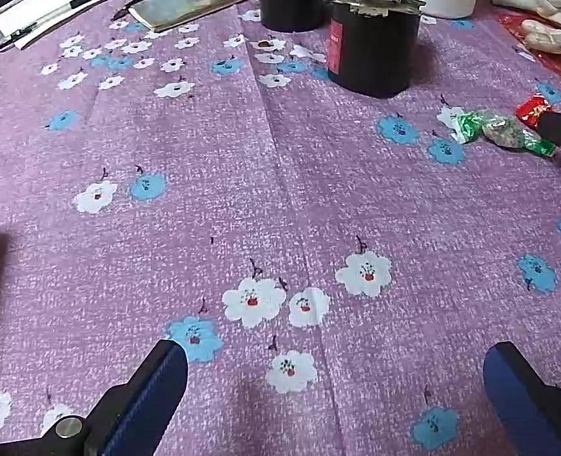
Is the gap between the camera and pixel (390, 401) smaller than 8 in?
Yes

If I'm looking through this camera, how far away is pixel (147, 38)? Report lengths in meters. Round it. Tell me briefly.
The distance between the lens and pixel (147, 38) is 0.32 m.

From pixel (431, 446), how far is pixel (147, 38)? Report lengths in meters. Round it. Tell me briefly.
The distance separating pixel (431, 446) and pixel (147, 38) is roughly 0.36 m.

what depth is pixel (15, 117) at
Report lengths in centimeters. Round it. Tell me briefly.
Pixel (15, 117) appears at a camera distance of 26 cm.

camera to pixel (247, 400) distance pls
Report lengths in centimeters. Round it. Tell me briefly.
Pixel (247, 400) appears at a camera distance of 14 cm.

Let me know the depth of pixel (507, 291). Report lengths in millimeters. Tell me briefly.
The distance from the camera to pixel (507, 291) is 164 mm.

